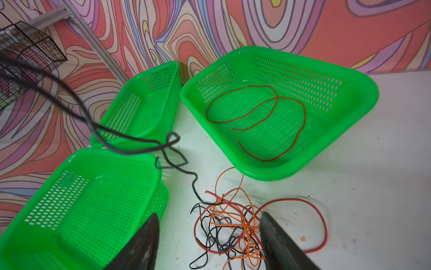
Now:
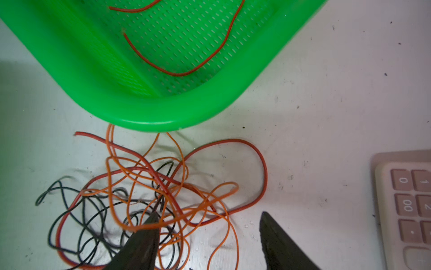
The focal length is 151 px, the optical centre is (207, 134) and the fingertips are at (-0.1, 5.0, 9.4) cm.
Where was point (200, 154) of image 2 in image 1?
[274, 205]
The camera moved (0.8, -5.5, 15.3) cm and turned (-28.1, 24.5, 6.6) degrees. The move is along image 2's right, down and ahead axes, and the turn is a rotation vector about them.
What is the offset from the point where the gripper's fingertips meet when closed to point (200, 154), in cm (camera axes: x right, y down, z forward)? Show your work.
In image 1: (274, 205)
Lens distortion: small, but non-square pixels can throw off triangulation
Depth ~ 16.8 cm
Right of the camera = (x - centre x) * depth / focal length = (200 - 207) * 16.8 / 151 = -0.8 cm
Down from the camera = (y - centre y) * depth / focal length = (154 - 134) * 16.8 / 151 = 2.2 cm
From the fingertips = (right, down, depth) - fingertips = (-0.8, 2.2, 16.8) - (-0.1, 5.0, 9.4) = (-0.7, -2.8, 7.4) cm
Is that point where the fingertips would close? no
